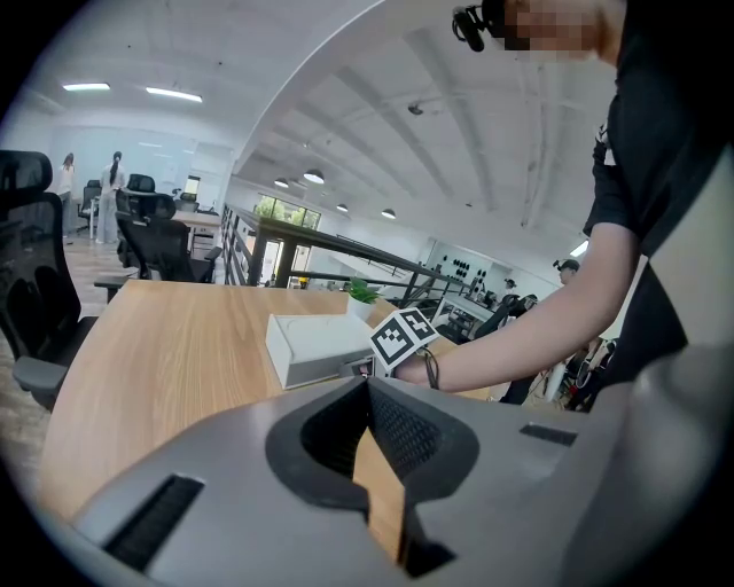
**Question:** Camera distance of the surface at <294, 172>, in meters? Digits only.
**Answer:** 5.31

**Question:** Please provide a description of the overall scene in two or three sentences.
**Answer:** The photo shows a bright, open indoor workspace with office chairs, a wooden table and several people in the background. A person in dark clothing stands at the right and reaches towards the table, where there are a small potted plant and a cube bearing black-and-white square markers. The gripper's jaws occupy the foreground.

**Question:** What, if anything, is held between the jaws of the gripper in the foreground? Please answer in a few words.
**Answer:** Nothing; the jaws are empty.

**Question:** Is the camera closer to the surface at <327, 184> than to the box seen at <315, 344>? Write 1 for yes and 0 for no.
**Answer:** 0

**Question:** From where the camera sits, does the surface at <374, 451> lie nearer than the surface at <266, 177>? Write 1 for yes and 0 for no.
**Answer:** 1

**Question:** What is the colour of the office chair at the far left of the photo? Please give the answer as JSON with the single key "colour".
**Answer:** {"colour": "black"}

